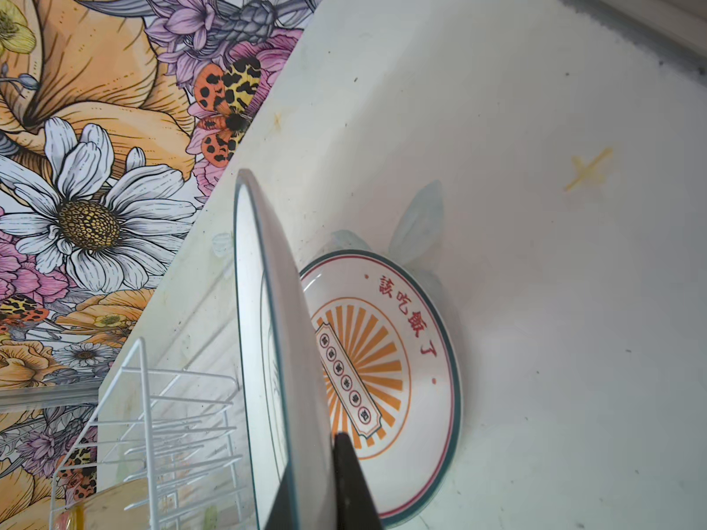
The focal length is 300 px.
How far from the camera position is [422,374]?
7.47 inches

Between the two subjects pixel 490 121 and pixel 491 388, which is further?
pixel 490 121

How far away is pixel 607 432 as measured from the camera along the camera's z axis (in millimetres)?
142

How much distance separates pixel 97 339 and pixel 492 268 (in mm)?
853

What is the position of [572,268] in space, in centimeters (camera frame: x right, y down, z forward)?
(10.7, 0.2, 16.1)

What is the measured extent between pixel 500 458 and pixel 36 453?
3.483 ft

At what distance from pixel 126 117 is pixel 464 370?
450mm

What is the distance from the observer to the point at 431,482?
0.542 feet

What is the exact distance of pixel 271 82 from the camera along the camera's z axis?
401 mm

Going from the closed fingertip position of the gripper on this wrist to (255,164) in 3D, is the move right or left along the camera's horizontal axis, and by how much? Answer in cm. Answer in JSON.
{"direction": "left", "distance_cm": 11.5}

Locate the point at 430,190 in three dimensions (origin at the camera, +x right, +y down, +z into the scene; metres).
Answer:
(0.052, -0.048, 0.216)

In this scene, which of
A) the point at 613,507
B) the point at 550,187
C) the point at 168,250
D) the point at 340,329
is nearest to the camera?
the point at 613,507

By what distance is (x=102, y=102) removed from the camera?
0.33 m

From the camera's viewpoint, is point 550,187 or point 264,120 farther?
point 264,120

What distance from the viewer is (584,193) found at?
6.43 inches

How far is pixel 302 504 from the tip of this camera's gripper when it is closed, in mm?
31

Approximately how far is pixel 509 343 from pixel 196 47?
414 mm

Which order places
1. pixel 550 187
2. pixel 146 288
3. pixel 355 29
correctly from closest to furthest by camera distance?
1. pixel 550 187
2. pixel 355 29
3. pixel 146 288

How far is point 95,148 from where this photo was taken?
0.36m

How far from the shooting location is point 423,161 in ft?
0.73

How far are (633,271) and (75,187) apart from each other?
57.1cm

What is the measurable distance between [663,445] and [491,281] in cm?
9.0

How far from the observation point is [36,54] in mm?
277

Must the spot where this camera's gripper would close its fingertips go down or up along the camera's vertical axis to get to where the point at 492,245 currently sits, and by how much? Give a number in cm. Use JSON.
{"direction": "up", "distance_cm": 6.5}

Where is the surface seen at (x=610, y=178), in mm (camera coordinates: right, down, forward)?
(121, -38, 159)

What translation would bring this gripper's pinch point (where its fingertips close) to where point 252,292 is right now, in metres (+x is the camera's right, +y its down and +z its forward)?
(-0.045, -0.041, 0.068)

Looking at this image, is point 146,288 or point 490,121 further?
point 146,288
